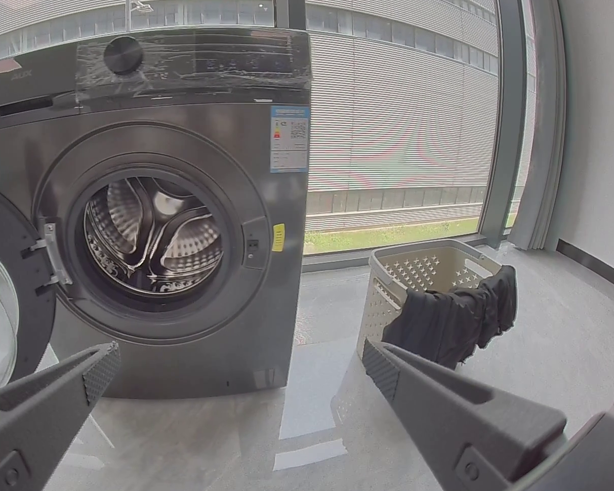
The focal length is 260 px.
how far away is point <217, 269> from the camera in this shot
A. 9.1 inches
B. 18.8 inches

B.

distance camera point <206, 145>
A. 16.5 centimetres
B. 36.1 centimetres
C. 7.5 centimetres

B.

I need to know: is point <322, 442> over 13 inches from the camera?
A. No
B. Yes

B.

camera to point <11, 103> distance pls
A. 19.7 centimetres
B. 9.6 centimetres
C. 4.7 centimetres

A.

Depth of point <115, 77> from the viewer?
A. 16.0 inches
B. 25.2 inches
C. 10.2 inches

C.

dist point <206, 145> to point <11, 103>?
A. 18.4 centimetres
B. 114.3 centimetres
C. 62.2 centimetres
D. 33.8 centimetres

D.

